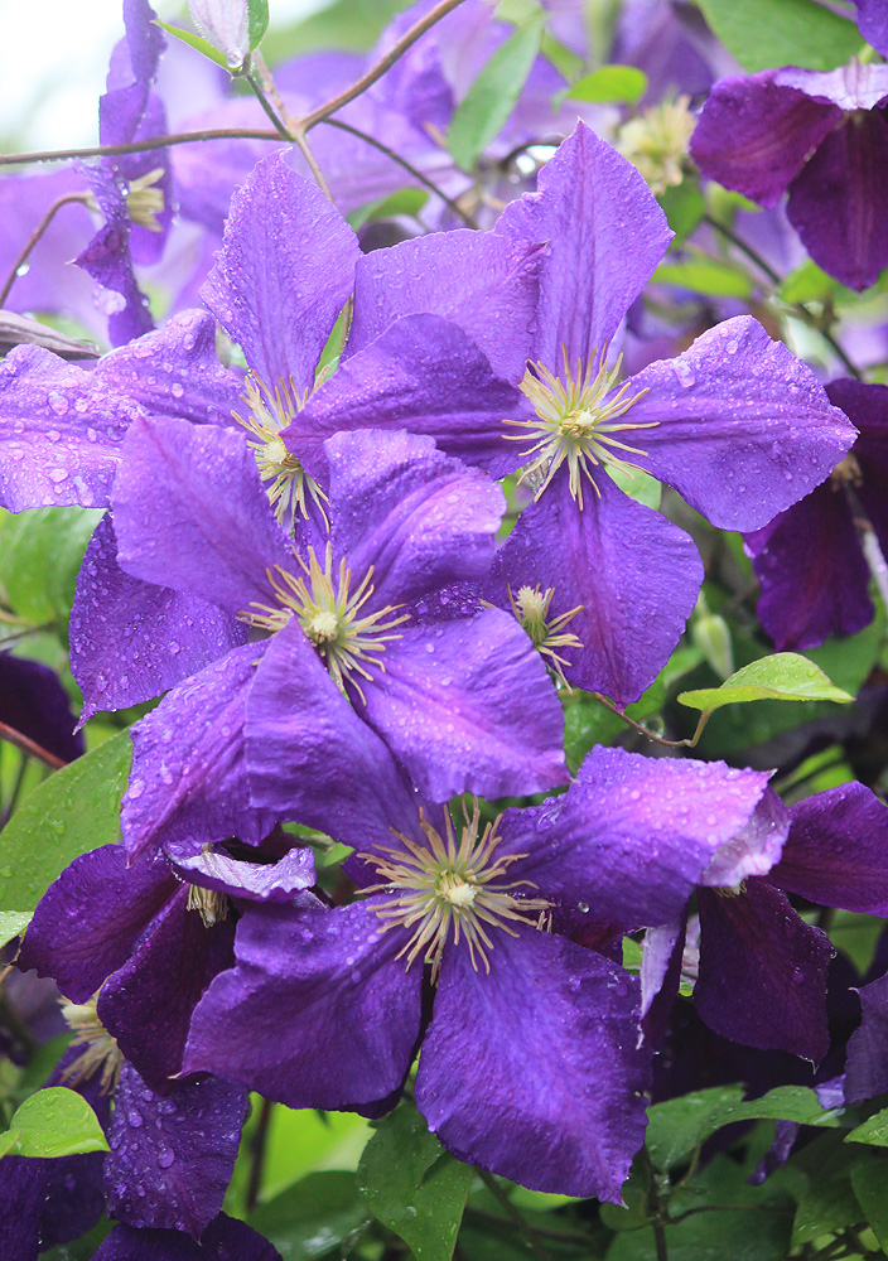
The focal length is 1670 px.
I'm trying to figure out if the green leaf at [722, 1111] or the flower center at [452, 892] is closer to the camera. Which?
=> flower center
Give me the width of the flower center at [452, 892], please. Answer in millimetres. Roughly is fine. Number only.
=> 37
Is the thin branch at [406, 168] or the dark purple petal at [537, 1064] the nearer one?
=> dark purple petal
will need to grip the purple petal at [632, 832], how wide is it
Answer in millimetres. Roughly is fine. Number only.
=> 35
